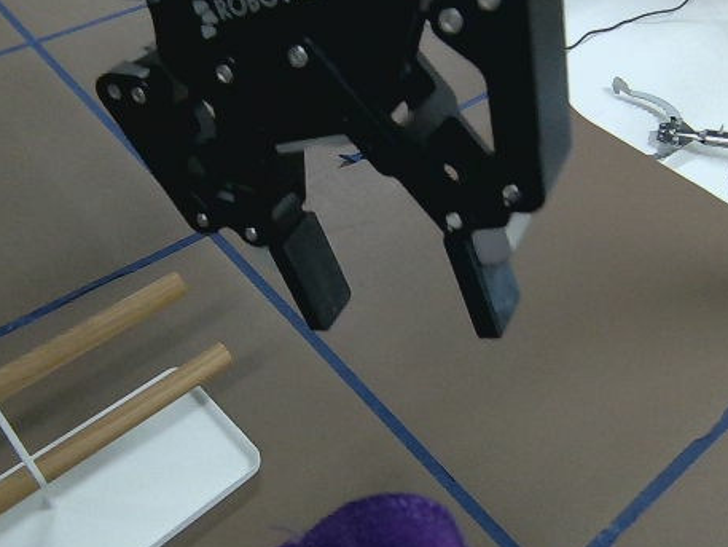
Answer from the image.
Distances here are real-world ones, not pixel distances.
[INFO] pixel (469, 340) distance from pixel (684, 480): 18.0 cm.
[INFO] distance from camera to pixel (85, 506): 48.2 cm.
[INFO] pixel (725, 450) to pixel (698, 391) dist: 5.0 cm.
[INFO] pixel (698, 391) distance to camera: 55.4 cm.
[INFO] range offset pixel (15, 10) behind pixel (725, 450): 41.3 cm.
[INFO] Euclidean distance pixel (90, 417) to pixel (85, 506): 7.0 cm.
